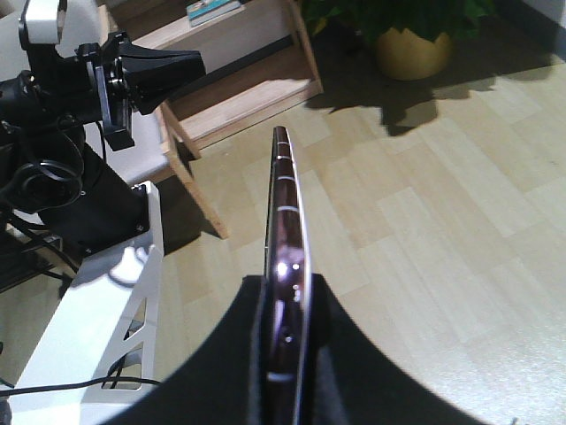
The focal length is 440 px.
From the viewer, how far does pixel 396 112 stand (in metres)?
1.638

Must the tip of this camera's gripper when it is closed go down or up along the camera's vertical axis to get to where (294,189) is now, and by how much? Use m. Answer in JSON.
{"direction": "up", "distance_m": 0.033}

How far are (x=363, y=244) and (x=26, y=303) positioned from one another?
1264 mm

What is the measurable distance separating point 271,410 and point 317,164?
5.063 feet

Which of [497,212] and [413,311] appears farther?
[497,212]

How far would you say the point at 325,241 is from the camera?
140.0cm

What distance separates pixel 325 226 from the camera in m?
1.435

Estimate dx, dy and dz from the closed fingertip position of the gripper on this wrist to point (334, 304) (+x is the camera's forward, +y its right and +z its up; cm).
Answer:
(-2.1, 1.1, 0.6)

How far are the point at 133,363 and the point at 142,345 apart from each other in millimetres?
26

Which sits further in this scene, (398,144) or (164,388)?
(398,144)

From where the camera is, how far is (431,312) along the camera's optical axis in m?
1.169

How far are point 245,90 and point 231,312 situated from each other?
1859mm

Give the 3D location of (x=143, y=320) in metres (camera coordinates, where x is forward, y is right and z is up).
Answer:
(0.521, -0.169, -0.144)

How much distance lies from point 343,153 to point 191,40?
81.3 cm

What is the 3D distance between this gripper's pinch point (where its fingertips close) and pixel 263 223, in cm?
140.3

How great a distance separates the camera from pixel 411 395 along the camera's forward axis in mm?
66

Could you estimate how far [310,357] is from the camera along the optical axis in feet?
0.256

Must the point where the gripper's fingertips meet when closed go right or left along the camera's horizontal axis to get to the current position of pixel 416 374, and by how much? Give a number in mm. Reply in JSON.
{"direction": "right", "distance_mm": 318}

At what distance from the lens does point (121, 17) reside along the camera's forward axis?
64.32 inches

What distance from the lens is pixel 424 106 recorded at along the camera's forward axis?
1.611 metres

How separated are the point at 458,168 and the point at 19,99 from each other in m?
1.291

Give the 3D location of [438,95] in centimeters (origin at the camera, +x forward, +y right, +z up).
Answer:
(162.1, 55.8, 38.2)

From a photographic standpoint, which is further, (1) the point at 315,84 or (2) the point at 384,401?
(1) the point at 315,84

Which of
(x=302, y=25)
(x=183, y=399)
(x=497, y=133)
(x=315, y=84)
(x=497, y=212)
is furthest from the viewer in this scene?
(x=315, y=84)

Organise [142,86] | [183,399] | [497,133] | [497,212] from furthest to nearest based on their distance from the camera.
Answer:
1. [497,133]
2. [497,212]
3. [142,86]
4. [183,399]

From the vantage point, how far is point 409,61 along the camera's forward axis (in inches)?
63.68

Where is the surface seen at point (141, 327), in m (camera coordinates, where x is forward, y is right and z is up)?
(0.515, -0.169, -0.150)
